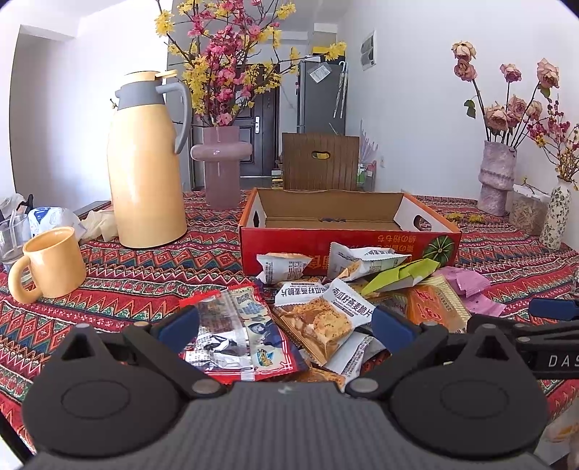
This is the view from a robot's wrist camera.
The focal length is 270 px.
closer: the surface at x=295, y=365 or the surface at x=373, y=123 = surface at x=295, y=365
pixel of the tall yellow thermos jug = x=144, y=166
viewer distance to the open red cardboard box at x=347, y=242 (cm) = 33.9
the pink flower vase at x=220, y=166 distance to camera (cm) = 59.8
